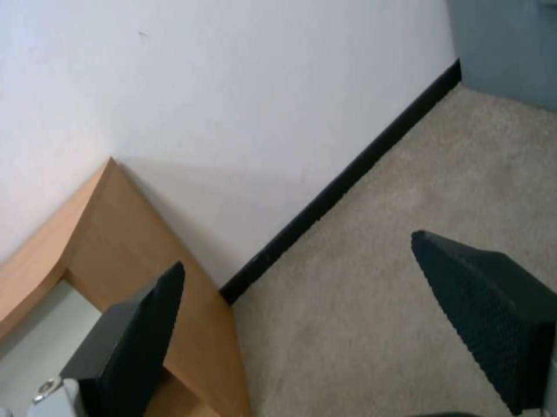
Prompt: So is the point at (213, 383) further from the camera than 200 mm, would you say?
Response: yes

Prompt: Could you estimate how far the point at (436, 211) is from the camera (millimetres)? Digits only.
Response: 655

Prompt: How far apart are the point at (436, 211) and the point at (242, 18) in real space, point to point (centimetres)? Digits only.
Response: 54.2

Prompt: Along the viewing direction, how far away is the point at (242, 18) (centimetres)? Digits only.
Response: 60.5

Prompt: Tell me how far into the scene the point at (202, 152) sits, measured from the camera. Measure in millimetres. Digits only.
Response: 676

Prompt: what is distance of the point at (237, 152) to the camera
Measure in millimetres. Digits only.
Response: 702

